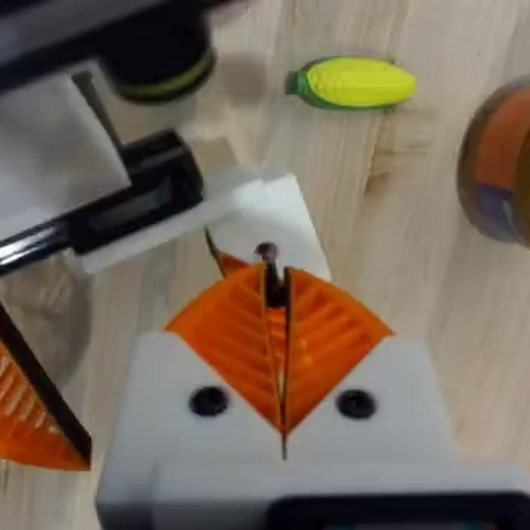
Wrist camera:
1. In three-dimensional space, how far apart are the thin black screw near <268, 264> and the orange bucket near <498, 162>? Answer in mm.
about 255 millimeters
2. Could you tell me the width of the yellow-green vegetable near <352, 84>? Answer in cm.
about 3.4 centimeters
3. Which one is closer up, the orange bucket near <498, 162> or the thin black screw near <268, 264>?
the thin black screw
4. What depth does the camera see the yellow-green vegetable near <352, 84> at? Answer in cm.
about 35.9 centimeters
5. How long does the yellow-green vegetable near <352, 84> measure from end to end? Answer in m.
about 0.089 meters
